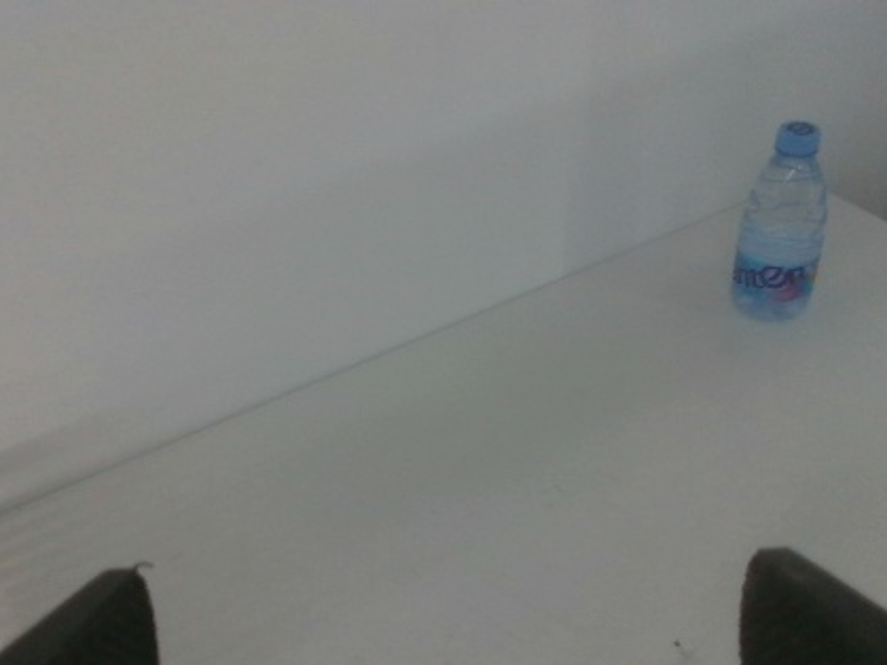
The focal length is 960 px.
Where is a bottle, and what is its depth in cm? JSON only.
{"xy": [780, 246], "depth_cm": 75.0}
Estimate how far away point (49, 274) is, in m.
0.645
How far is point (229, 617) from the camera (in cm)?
62.5
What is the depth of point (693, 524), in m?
0.640
